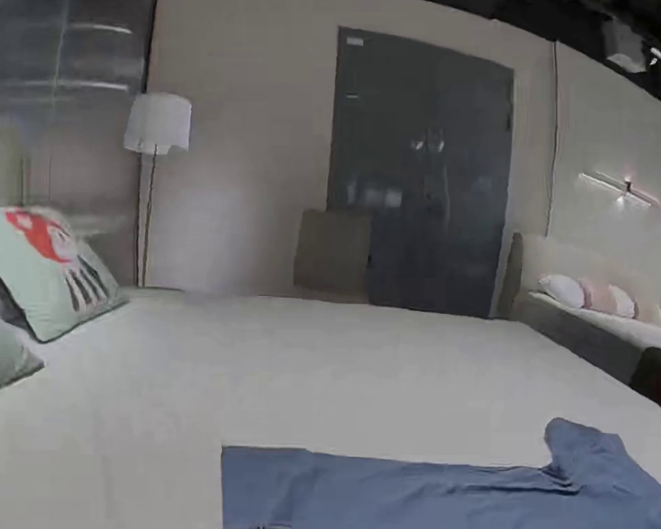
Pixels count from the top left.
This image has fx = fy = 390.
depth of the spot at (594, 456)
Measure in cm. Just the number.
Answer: 46.1
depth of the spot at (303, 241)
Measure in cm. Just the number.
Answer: 206.0
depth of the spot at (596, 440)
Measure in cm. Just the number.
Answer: 50.9
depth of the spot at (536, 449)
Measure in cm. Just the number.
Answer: 49.9
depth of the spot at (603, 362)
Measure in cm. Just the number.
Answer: 190.5
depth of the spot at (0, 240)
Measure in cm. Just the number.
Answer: 69.3
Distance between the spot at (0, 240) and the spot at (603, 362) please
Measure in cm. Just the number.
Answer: 268.6
